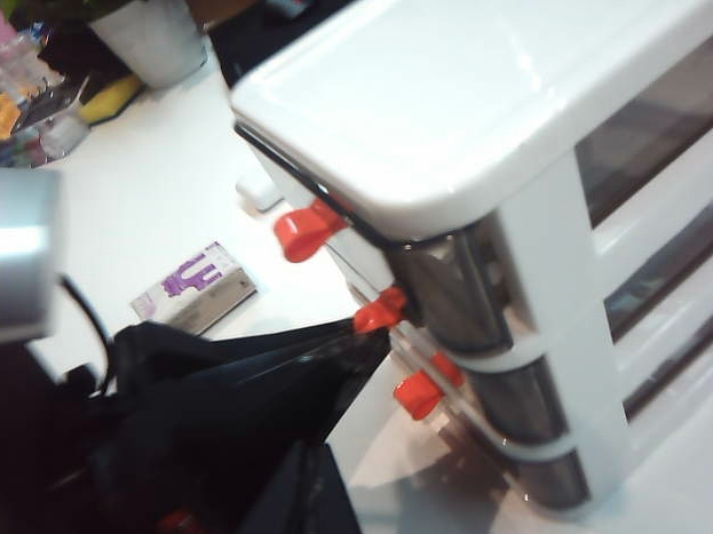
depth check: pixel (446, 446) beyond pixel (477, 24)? yes
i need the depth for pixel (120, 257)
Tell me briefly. Roughly 502mm.
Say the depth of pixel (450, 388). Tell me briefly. Roughly 203mm from the viewpoint.
